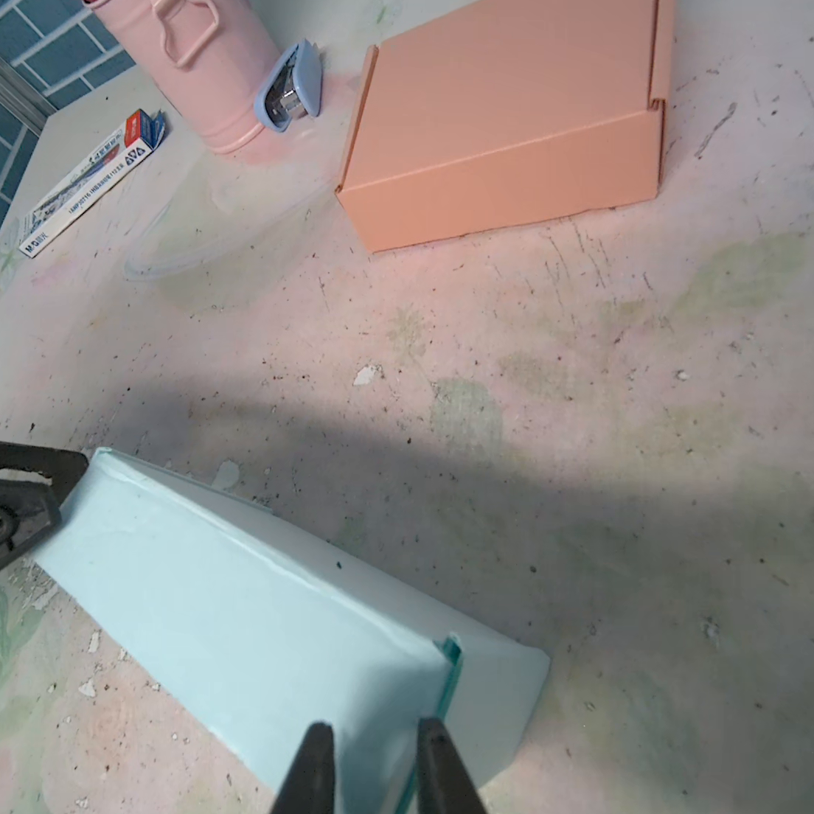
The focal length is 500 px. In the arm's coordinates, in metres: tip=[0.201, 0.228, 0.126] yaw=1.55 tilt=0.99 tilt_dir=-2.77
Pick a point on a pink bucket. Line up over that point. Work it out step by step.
Pink bucket: pixel (200, 42)
Going straight down, the gripper lands at: (377, 743)
Offset right in the picture ≈ -0.144 m
Offset up in the picture ≈ 0.392 m
Picture right, in the arm's axes = (cos(yaw), sin(yaw)) = (cos(1.55), sin(1.55)) = (0.021, 1.000)
Picture up, in the arm's axes = (-sin(yaw), cos(yaw)) = (-1.000, 0.021)
Move = offset right × picture right + offset up × picture up = -0.144 × (0.021, 1.000) + 0.392 × (-1.000, 0.021) = (-0.395, -0.136) m
Target = tip + move = (0.201, 0.228) + (-0.395, -0.136) = (-0.194, 0.092) m
Distance to move = √((-0.395)² + (-0.136)²) = 0.418 m
Lined up to begin with (within 0.02 m)? 0.418 ≥ 0.02, so no
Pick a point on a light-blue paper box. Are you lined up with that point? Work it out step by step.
Light-blue paper box: pixel (279, 635)
Going straight down, the gripper lands at: (377, 743)
Offset right in the picture ≈ -0.026 m
Offset up in the picture ≈ 0.020 m
Picture right, in the arm's axes = (cos(yaw), sin(yaw)) = (cos(1.55), sin(1.55)) = (0.021, 1.000)
Picture up, in the arm's axes = (-sin(yaw), cos(yaw)) = (-1.000, 0.021)
Move = offset right × picture right + offset up × picture up = -0.026 × (0.021, 1.000) + 0.020 × (-1.000, 0.021) = (-0.021, -0.026) m
Target = tip + move = (0.201, 0.228) + (-0.021, -0.026) = (0.180, 0.202) m
Distance to move = √((-0.021)² + (-0.026)²) = 0.033 m
Lined up (within 0.02 m)? 0.033 ≥ 0.02, so no
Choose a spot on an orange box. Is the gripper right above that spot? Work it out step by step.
Orange box: pixel (510, 110)
Going straight down, the gripper lands at: (377, 743)
Offset right in the picture ≈ 0.039 m
Offset up in the picture ≈ 0.233 m
Picture right, in the arm's axes = (cos(yaw), sin(yaw)) = (cos(1.55), sin(1.55)) = (0.021, 1.000)
Picture up, in the arm's axes = (-sin(yaw), cos(yaw)) = (-1.000, 0.021)
Move = offset right × picture right + offset up × picture up = 0.039 × (0.021, 1.000) + 0.233 × (-1.000, 0.021) = (-0.232, 0.044) m
Target = tip + move = (0.201, 0.228) + (-0.232, 0.044) = (-0.031, 0.272) m
Distance to move = √((-0.232)² + 0.044²) = 0.236 m
Lined up (within 0.02 m)? 0.236 ≥ 0.02, so no
